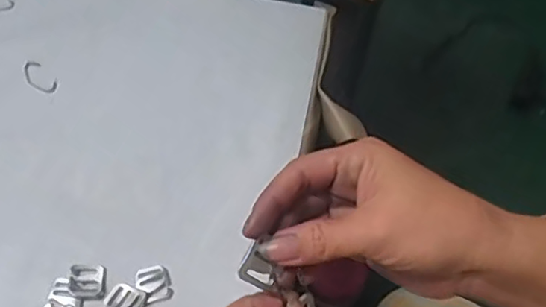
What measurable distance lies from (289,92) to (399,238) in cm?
25.2

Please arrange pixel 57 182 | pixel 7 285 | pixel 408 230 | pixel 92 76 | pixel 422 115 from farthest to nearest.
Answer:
pixel 422 115
pixel 92 76
pixel 57 182
pixel 7 285
pixel 408 230

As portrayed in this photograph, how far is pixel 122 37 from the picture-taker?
0.519 metres

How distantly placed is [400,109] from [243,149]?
1.160 metres

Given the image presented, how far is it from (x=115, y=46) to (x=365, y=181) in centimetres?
30.2

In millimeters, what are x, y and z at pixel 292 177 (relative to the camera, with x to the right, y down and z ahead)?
(9, 12, 296)

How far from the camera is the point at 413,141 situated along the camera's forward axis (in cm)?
161.5

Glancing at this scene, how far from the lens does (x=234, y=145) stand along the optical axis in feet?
1.568

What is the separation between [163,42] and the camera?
515mm

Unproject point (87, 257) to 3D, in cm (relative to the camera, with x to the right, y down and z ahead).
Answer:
(-13.3, 7.4, 42.0)

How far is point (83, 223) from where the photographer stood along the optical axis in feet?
1.429

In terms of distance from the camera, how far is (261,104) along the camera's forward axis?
49.8 centimetres

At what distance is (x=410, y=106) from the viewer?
1559 millimetres

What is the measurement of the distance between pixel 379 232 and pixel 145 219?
0.219 meters

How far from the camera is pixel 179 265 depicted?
42.1 cm

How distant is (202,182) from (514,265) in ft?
0.808

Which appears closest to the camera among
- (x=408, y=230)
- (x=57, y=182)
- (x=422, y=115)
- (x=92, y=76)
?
(x=408, y=230)

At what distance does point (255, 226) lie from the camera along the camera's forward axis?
290mm

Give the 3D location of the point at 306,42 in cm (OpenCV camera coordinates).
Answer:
(2.9, -9.8, 53.1)

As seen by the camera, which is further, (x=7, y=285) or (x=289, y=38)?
(x=289, y=38)

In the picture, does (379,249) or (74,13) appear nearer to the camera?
(379,249)

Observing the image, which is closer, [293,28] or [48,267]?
[48,267]

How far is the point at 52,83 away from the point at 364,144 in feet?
1.008
